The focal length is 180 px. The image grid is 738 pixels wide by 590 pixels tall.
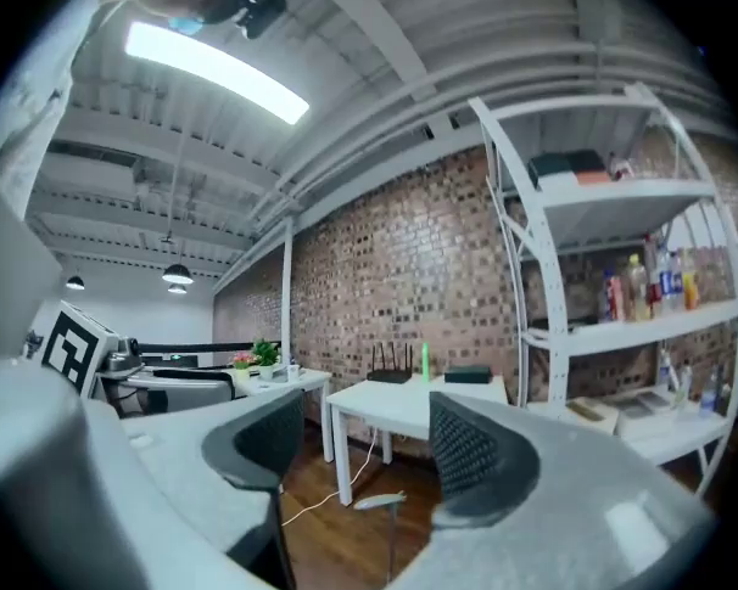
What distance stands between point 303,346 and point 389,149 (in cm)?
227.1

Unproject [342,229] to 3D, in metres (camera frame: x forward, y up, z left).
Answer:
(1.783, 0.665, 0.262)

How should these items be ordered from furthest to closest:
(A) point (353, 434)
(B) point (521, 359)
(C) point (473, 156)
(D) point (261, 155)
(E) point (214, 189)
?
1. (E) point (214, 189)
2. (D) point (261, 155)
3. (A) point (353, 434)
4. (C) point (473, 156)
5. (B) point (521, 359)

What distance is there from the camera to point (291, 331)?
2.110 m

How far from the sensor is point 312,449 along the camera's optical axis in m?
1.291

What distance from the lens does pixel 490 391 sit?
72.5cm

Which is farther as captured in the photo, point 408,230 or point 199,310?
point 199,310

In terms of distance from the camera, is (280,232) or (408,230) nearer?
(408,230)

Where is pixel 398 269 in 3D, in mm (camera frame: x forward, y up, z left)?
(1368, 193, -225)

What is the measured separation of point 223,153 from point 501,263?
8.916 ft

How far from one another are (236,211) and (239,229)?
0.910 m

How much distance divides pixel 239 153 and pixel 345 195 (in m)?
1.330

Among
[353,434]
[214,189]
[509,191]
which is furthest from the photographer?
[214,189]

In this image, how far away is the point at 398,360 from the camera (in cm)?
127.7

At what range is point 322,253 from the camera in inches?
76.01

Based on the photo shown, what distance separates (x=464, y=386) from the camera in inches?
33.14

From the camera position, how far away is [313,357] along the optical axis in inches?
71.78

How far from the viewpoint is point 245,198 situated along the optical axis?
2.195 meters

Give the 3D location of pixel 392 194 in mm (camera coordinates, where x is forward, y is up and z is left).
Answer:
(1469, 873, -208)

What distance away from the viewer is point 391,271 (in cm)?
140.3

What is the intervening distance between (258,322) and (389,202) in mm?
2691

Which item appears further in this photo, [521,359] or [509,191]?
[509,191]

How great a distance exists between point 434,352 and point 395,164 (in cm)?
161.6
